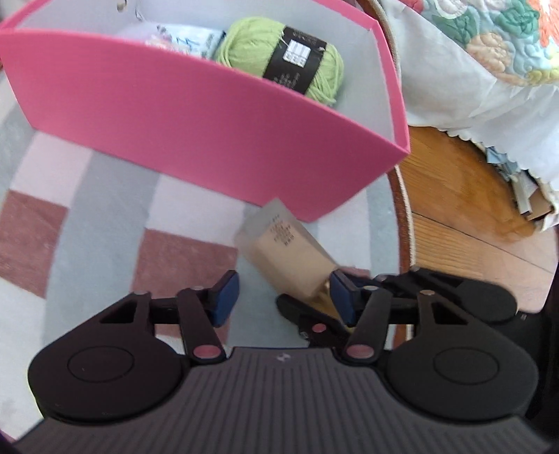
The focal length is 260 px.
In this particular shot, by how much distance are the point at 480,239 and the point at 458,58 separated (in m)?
0.283

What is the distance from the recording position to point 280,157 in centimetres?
14.1

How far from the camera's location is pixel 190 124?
12.6 centimetres

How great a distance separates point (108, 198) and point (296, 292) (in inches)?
5.73

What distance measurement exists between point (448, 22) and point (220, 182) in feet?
1.030

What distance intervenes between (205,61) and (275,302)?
0.477ft

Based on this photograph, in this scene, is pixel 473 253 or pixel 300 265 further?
pixel 473 253

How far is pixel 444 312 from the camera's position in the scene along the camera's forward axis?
76 millimetres

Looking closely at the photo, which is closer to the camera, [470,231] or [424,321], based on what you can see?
[424,321]

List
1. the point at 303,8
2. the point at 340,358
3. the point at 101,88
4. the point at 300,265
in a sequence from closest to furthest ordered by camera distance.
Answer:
the point at 340,358
the point at 101,88
the point at 300,265
the point at 303,8

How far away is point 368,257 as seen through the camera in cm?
22.4

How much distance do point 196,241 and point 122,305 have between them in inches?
3.75

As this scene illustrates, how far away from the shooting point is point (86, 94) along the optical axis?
0.108 m

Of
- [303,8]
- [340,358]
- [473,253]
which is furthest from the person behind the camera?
[473,253]

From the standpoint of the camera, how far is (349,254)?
0.217 metres

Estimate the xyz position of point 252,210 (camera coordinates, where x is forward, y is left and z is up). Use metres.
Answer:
(0.197, 0.022, 0.004)

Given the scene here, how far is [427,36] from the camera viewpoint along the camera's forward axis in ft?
0.737

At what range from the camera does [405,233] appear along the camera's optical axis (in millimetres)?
255

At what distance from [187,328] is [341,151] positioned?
0.349ft

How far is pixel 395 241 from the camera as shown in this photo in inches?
9.66

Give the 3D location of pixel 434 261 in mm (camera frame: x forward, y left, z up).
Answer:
(268, -180, -53)

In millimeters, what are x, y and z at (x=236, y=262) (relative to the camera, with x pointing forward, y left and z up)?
(178, 31, -31)

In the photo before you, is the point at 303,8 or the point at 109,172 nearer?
the point at 109,172
